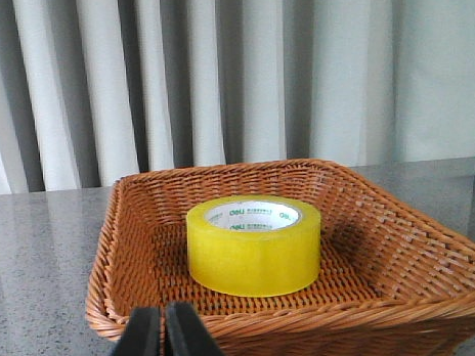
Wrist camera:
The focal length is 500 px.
Prompt: What's the actual width across the tape in centimetres? Answer in JSON.
Response: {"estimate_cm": 10.7}

Prompt: Please determine how far apart the tape at [254, 245] and the brown wicker basket at [403, 290] are. [centimetres] Answer in JSON.
Response: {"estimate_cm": 11.1}

